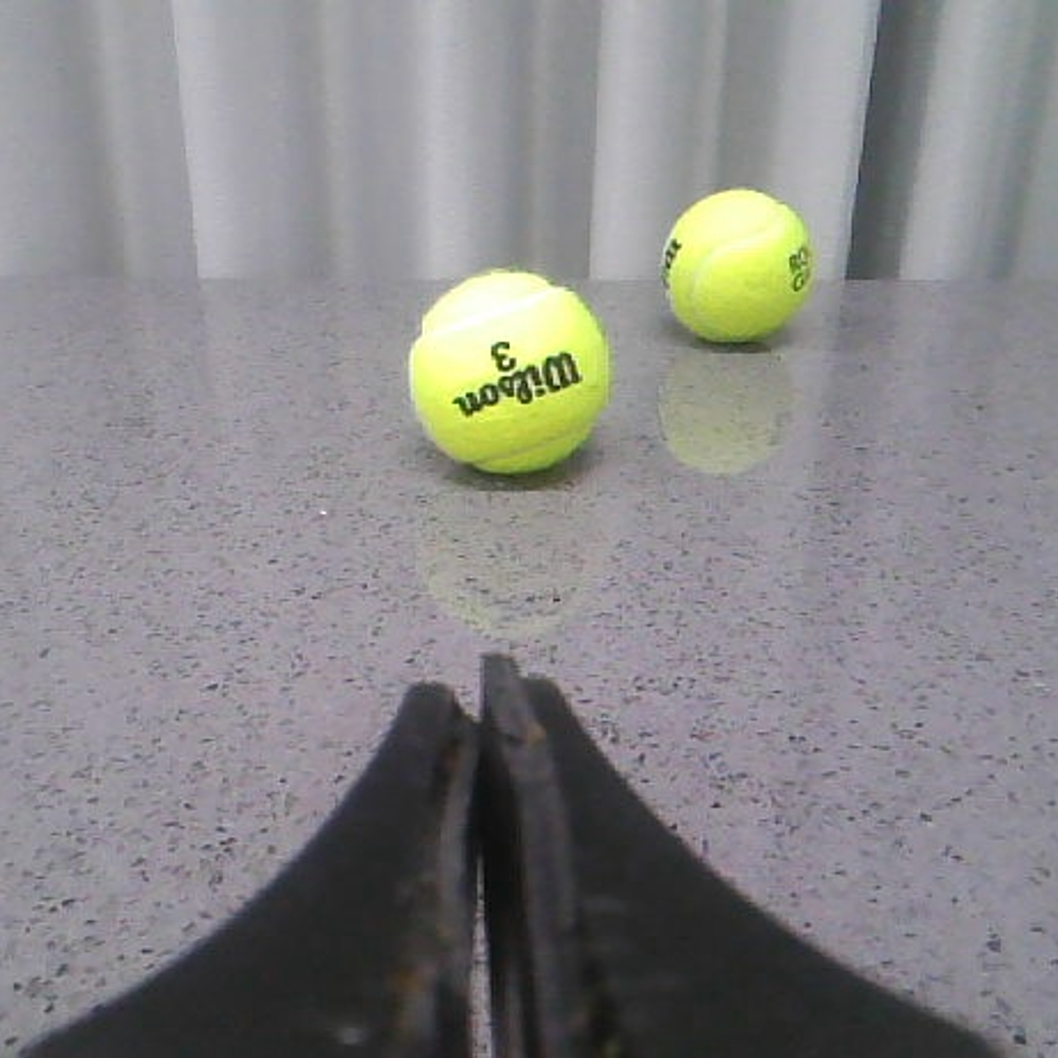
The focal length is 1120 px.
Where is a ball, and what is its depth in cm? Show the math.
Location: (510, 356)
Edge pixels: (509, 271), (509, 473)
Apparent span = 473 - 271 = 202 px
Actual span ~ 6.7 cm
Distance from the camera = focal length * actual span / apparent span = 1120 * 6.7 / 202 = 37.1 cm
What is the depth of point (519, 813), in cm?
9.0
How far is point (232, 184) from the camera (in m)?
0.643
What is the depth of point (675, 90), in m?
0.606
